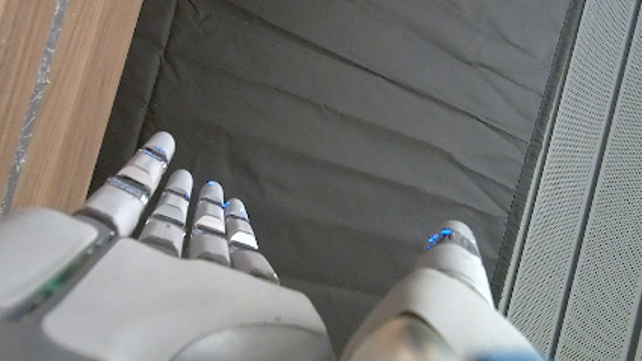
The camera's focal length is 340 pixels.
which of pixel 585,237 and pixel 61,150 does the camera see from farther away pixel 585,237
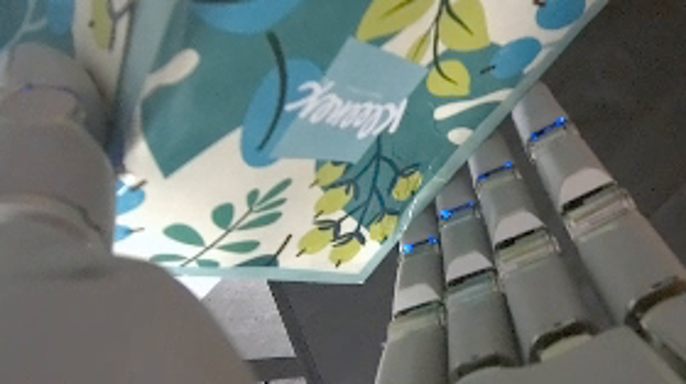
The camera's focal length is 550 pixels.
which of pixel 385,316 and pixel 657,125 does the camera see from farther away pixel 385,316
